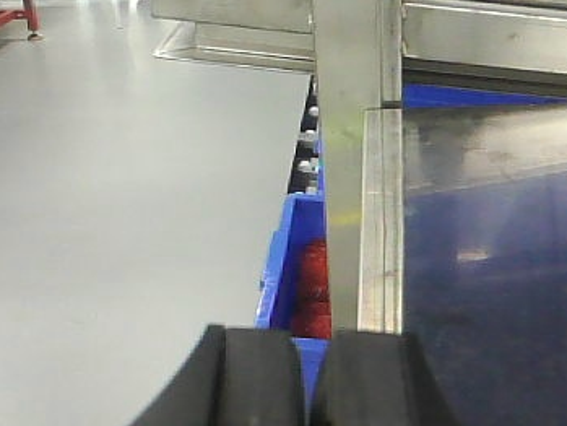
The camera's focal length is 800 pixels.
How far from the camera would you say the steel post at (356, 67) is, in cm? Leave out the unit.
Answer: 58.8
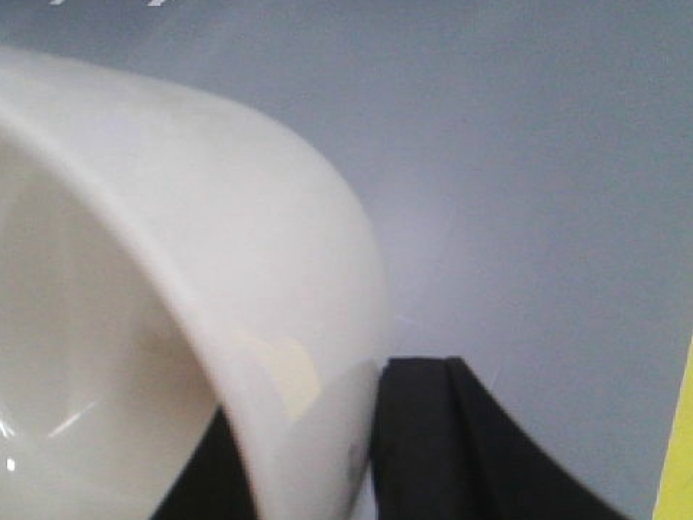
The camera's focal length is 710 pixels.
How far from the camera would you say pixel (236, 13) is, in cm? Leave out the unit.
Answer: 233.6
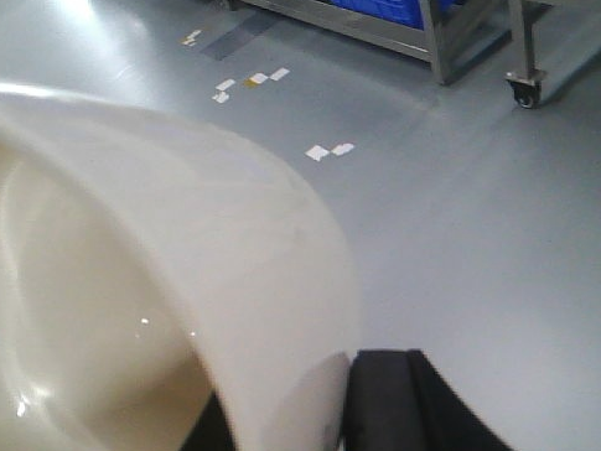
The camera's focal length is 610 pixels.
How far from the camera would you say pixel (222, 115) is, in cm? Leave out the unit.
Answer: 208.8
